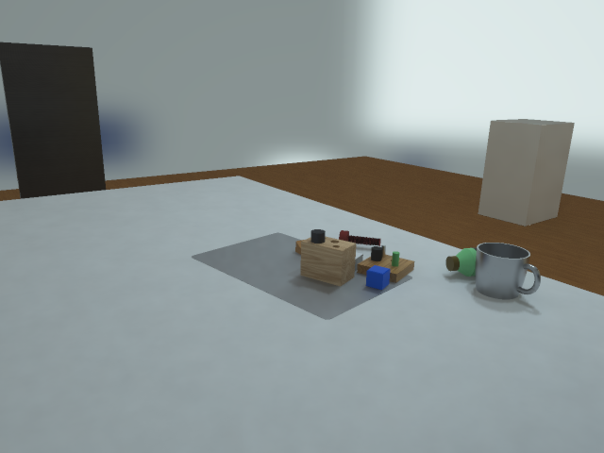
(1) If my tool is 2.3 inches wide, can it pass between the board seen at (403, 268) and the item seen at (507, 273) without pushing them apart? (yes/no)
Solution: Yes
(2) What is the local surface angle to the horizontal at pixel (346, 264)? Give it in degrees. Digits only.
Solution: 90
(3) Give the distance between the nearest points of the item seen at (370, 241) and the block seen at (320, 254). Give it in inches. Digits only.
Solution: 5.4
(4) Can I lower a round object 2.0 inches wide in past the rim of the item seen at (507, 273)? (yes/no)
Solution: Yes
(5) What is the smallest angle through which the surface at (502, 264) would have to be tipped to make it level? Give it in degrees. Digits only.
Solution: 89
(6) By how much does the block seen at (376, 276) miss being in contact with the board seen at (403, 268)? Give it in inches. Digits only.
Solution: 0.6
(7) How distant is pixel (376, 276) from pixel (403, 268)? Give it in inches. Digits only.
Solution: 3.4
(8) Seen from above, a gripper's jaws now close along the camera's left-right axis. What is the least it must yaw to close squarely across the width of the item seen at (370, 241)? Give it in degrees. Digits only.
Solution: 75
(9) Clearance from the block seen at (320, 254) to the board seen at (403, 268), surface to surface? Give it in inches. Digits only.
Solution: 1.0
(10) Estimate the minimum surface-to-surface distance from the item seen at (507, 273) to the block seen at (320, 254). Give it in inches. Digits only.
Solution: 8.8
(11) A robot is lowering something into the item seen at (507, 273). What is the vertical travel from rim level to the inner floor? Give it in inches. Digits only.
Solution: 3.1
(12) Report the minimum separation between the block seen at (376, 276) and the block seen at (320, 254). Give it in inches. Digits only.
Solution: 1.5
